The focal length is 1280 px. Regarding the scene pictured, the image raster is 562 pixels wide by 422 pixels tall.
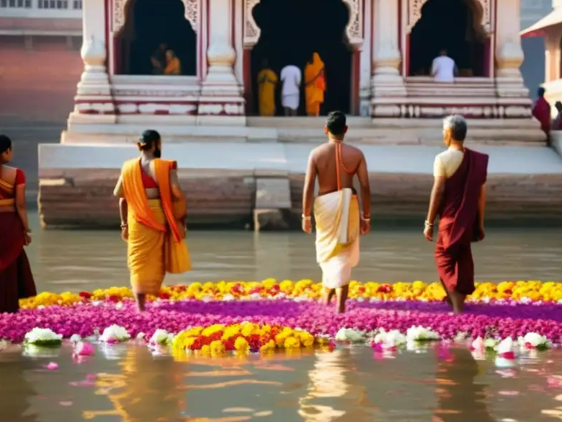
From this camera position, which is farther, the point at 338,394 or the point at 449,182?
the point at 449,182

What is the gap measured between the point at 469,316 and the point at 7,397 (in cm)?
347

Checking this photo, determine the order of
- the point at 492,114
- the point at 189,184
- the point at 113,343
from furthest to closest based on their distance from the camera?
the point at 492,114 > the point at 189,184 > the point at 113,343

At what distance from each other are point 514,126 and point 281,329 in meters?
15.0

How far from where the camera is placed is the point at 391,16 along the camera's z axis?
22584mm

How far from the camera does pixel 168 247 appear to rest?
9.26 m

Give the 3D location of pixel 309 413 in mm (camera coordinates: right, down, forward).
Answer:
(130, 924, 5826)

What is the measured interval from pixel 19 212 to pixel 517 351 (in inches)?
140

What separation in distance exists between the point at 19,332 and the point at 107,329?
1.82ft

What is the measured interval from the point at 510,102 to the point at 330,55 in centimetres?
531

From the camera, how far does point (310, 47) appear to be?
26.8m

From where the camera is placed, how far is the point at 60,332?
323 inches

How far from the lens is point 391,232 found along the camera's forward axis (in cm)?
1821

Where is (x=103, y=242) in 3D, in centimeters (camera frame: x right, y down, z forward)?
(-229, 40, 1658)

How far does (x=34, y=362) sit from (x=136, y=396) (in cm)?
123

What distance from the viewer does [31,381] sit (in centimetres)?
669

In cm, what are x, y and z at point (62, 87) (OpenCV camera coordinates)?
(-631, -356, 3716)

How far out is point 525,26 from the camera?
46563mm

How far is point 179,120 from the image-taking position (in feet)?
72.9

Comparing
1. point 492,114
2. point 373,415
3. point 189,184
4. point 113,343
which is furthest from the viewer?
point 492,114

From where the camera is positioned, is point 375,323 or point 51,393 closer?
point 51,393

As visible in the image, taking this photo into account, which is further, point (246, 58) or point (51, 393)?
point (246, 58)

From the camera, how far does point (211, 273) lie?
501 inches
